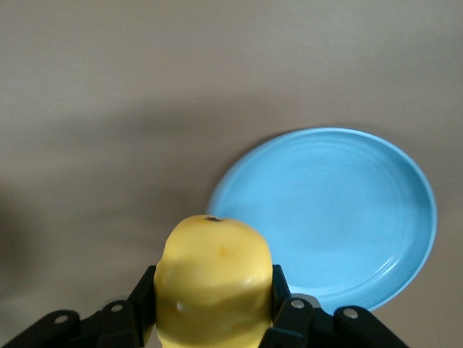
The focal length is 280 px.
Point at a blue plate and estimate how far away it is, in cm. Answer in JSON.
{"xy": [341, 206], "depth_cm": 25.8}
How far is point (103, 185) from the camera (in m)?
0.278
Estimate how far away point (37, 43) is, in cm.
23.6
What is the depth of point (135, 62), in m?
0.237
